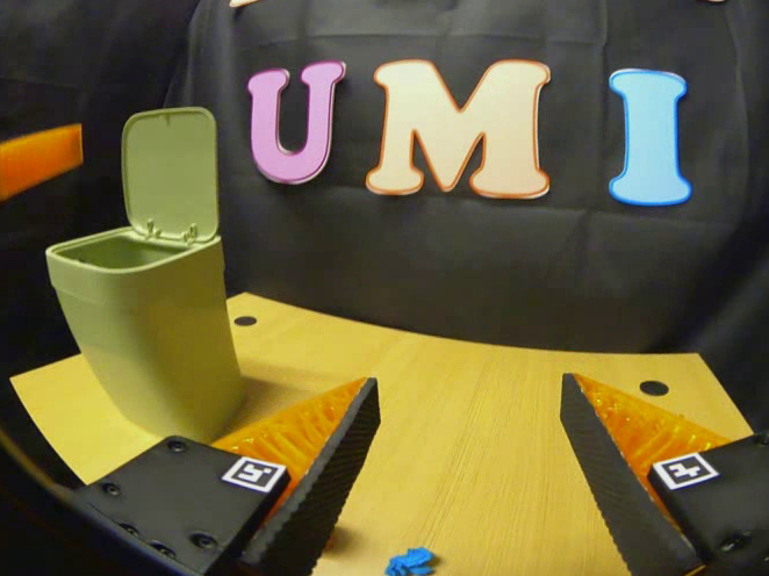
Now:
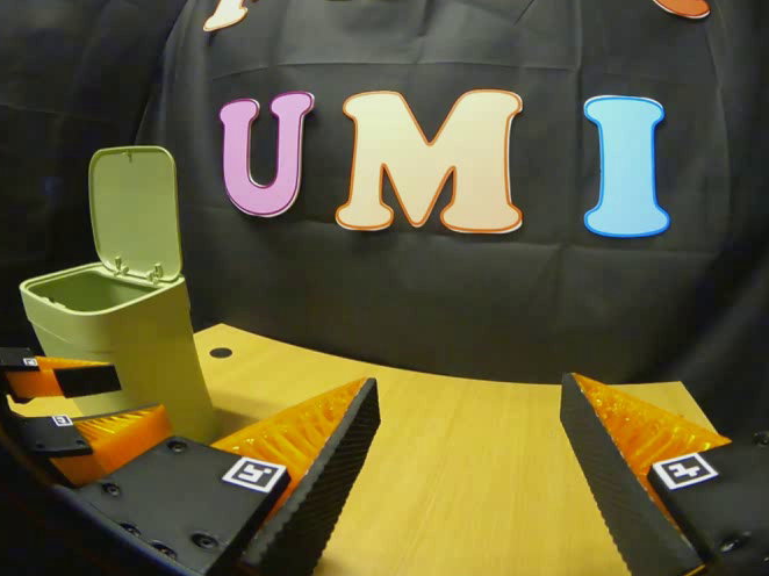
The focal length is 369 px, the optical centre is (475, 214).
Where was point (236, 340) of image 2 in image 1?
[260, 309]
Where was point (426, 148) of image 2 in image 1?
[457, 114]
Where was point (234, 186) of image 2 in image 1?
[261, 154]
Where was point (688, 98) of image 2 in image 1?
[709, 74]
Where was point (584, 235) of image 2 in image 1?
[609, 201]
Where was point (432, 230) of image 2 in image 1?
[462, 194]
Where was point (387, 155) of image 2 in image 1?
[418, 121]
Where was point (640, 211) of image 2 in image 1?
[663, 181]
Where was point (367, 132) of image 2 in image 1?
[398, 100]
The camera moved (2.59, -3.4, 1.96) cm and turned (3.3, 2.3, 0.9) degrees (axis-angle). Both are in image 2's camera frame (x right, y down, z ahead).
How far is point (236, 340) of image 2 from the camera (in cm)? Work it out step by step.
In image 1: (260, 309)
Lens distortion: too large to triangulate
Depth by eye: about 68.2 cm
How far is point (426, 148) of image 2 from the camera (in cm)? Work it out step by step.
In image 1: (457, 114)
Lens distortion: too large to triangulate
Depth by eye: about 68.0 cm
